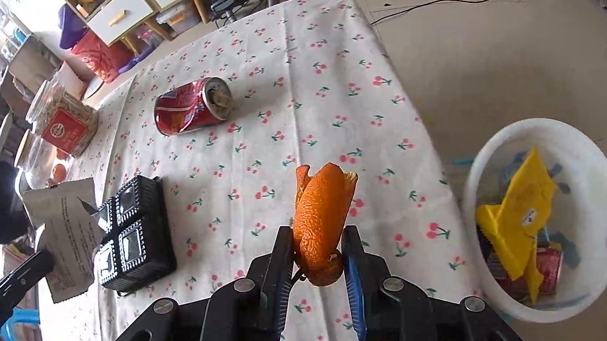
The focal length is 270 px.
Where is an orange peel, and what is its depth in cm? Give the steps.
Location: (321, 208)
Opposite edges: (292, 222), (344, 226)
Span in the image = √((344 − 292)² + (226 − 222)²) = 52 px
Actual span ≈ 2.2 cm
Distance from the camera = focal length × actual span / span in the image = 270 × 2.2 / 52 = 11.4 cm
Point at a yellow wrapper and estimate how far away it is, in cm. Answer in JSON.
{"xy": [518, 222], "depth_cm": 19.3}
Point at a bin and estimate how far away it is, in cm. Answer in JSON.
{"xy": [483, 173], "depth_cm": 20.2}
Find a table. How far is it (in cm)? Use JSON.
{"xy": [317, 69], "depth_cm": 27.0}
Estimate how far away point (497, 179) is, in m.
0.229
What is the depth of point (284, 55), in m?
0.291
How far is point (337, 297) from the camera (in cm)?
17.6
